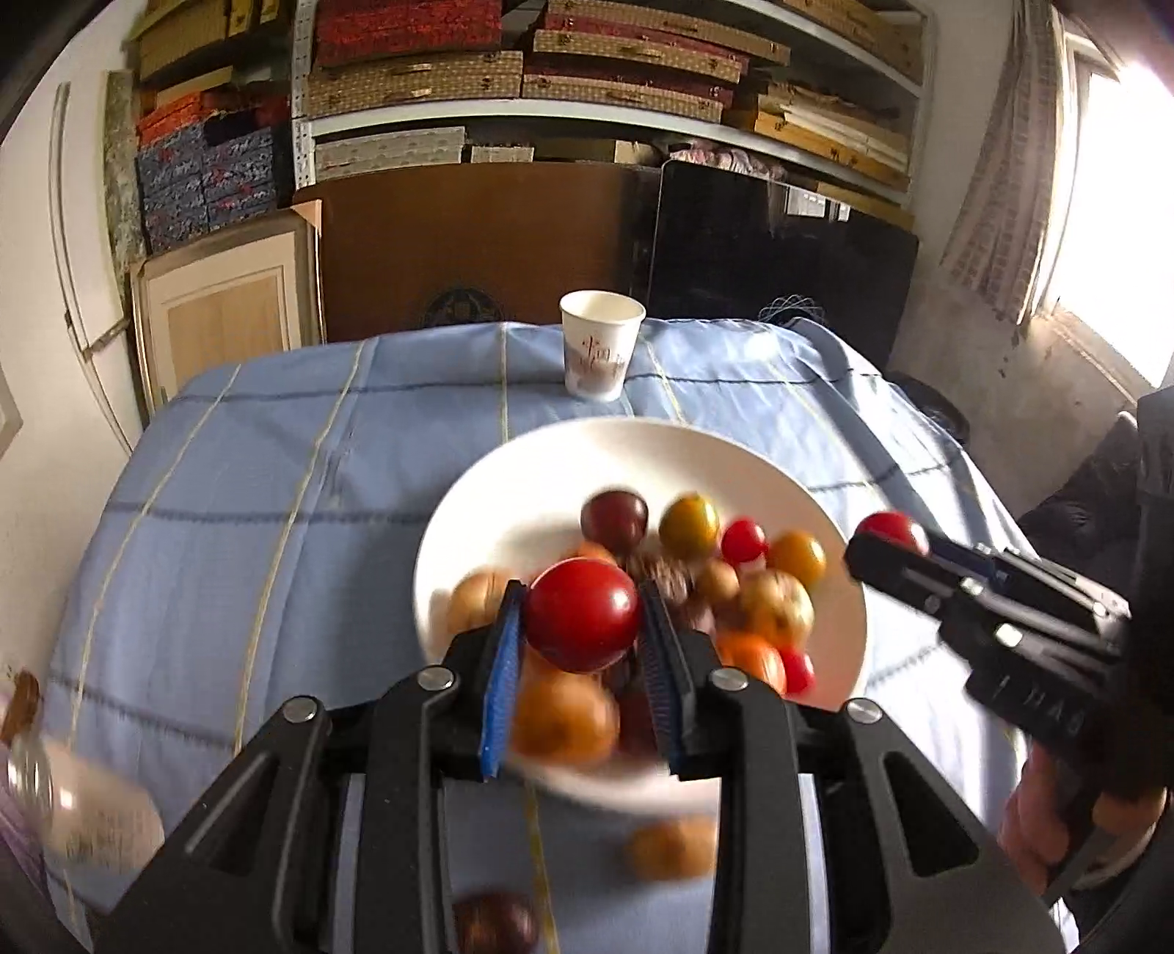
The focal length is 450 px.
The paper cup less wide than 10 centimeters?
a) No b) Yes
b
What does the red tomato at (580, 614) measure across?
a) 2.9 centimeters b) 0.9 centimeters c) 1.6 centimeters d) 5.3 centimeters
a
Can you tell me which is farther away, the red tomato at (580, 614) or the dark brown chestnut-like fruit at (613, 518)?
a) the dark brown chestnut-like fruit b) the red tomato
a
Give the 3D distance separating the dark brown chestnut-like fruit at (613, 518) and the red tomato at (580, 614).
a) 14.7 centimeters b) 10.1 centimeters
a
